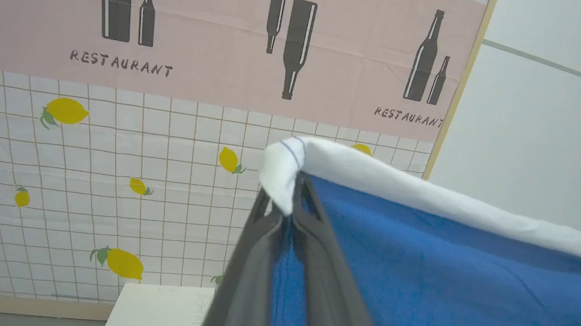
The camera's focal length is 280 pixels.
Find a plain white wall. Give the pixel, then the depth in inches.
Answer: 548,110, 35.3 inches
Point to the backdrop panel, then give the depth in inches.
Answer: 84,165, 20.9 inches
